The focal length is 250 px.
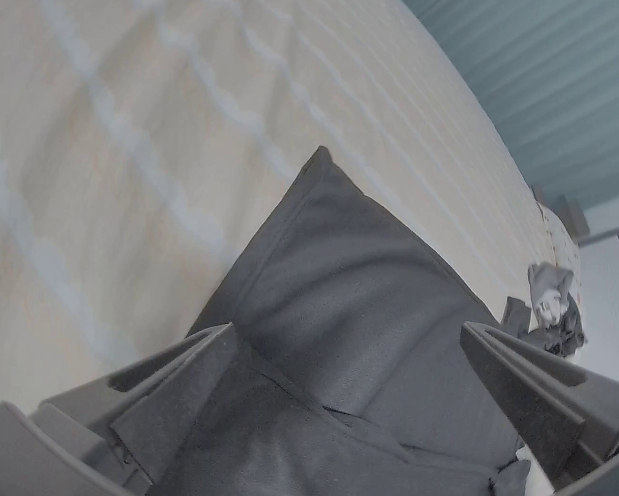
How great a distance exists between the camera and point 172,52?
0.453ft

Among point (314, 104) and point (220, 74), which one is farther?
point (314, 104)

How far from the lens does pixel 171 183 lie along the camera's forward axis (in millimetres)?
133

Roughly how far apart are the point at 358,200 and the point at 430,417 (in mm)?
216

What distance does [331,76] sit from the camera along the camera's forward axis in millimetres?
241

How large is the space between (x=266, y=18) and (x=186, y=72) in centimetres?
14.4

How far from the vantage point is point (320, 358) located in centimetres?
15.6

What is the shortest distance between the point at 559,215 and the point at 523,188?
2.678 feet

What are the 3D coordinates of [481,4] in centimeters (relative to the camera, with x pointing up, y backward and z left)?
(121.7, -68.3, -84.1)

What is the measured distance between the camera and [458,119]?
491 millimetres

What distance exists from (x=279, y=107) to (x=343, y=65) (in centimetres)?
15.0

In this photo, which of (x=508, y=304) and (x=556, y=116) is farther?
(x=556, y=116)

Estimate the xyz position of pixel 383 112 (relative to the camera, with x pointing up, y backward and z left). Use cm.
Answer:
(17.5, -28.3, -9.4)

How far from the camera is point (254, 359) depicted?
13.5 cm

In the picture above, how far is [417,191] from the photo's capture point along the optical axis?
0.278 m

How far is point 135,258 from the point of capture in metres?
0.117

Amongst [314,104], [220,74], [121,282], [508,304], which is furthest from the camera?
[508,304]

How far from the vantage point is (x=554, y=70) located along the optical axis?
705 millimetres

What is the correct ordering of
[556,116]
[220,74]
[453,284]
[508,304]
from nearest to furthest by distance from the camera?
[220,74], [453,284], [508,304], [556,116]

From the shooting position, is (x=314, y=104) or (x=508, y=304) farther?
(x=508, y=304)

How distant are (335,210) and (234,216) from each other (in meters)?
0.076

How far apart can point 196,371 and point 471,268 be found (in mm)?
356

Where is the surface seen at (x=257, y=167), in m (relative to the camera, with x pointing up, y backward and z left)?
(0.055, -0.168, 0.037)
